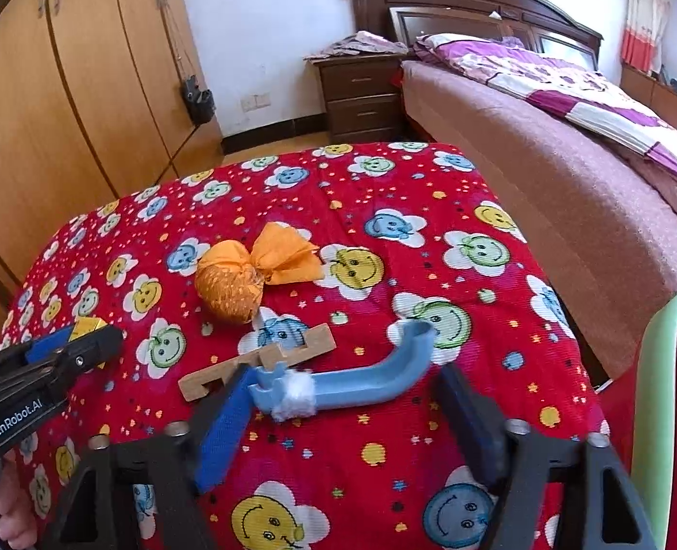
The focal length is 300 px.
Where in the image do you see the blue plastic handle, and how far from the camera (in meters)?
(352, 374), 0.111 meters

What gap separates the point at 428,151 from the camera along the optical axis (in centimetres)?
25.1

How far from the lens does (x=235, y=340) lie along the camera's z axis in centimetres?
14.2

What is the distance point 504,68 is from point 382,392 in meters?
1.387

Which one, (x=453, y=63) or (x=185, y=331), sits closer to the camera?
(x=185, y=331)

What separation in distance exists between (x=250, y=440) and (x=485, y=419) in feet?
0.296

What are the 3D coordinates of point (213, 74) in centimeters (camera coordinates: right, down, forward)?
(-73.1, -116.6, 133.1)

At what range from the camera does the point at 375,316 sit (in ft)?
0.458

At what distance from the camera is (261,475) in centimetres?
9.5

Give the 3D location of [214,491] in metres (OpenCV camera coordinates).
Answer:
(-0.052, 0.087, 0.090)

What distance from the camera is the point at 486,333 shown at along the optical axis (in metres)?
0.121

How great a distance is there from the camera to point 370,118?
1.393 meters

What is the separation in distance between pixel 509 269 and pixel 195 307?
17.9 centimetres

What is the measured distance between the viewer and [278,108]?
5.176ft

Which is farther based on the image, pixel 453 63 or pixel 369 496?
pixel 453 63

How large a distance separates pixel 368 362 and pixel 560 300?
0.679m

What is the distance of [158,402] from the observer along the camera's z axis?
4.80 inches

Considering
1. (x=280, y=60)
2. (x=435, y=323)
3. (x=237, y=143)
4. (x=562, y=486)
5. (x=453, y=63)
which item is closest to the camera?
(x=562, y=486)
